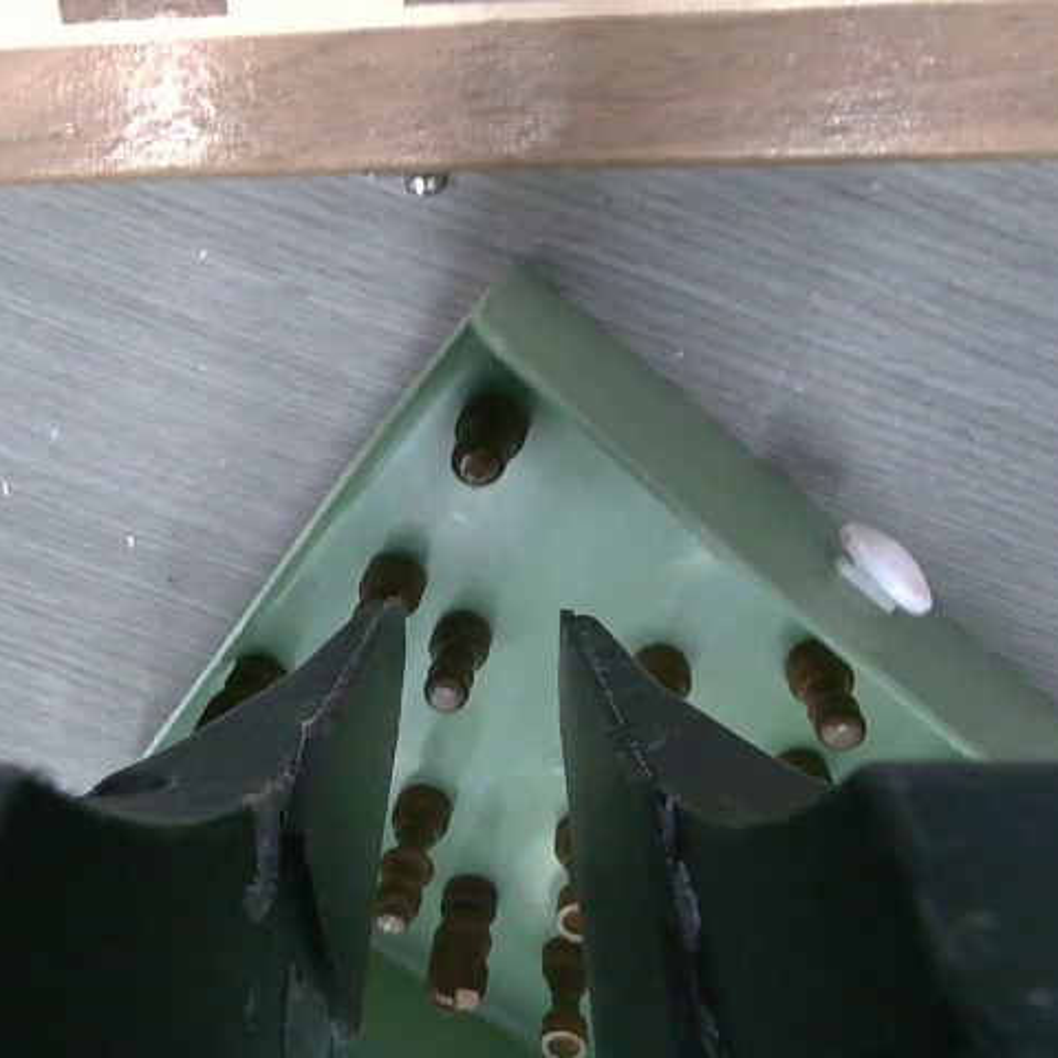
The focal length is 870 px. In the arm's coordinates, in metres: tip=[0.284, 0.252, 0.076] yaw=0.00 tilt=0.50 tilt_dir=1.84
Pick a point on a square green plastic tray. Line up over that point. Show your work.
Square green plastic tray: at (633, 516)
Going straight down, the gripper lands at: (517, 506)
Error right in the image ≈ 0.028 m
Error up in the image ≈ -0.001 m
Image right, in the arm's axes = (cos(yaw), sin(yaw)) = (cos(0.00), sin(0.00)) = (1.000, 0.000)
Image up, in the arm's axes = (-sin(yaw), cos(yaw)) = (0.000, 1.000)
Move = error right × image right + error up × image up = 0.028 × (1.000, 0.000) + (-0.001) × (0.000, 1.000) = (0.028, -0.001) m
New position = tip + move = (0.284, 0.252) + (0.028, -0.001) = (0.312, 0.251) m
Length of the move = √(0.028² + (-0.001)²) = 0.028 m
Lined up before moving (within 0.02 m)? 0.028 ≥ 0.02, so no
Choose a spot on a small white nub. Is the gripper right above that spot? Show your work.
Small white nub: at (882, 571)
Going straight down, the gripper lands at: (517, 506)
Error right in the image ≈ 0.072 m
Error up in the image ≈ 0.007 m (measured parallel to the ground, though from here the point appears below the landing spot)
Image right, in the arm's axes = (cos(yaw), sin(yaw)) = (cos(0.00), sin(0.00)) = (1.000, 0.000)
Image up, in the arm's axes = (-sin(yaw), cos(yaw)) = (0.000, 1.000)
Move = error right × image right + error up × image up = 0.072 × (1.000, 0.000) + 0.007 × (0.000, 1.000) = (0.072, 0.007) m
New position = tip + move = (0.284, 0.252) + (0.072, 0.007) = (0.356, 0.259) m
Length of the move = √(0.072² + 0.007²) = 0.072 m
Lined up (within 0.02 m)? 0.072 ≥ 0.02, so no
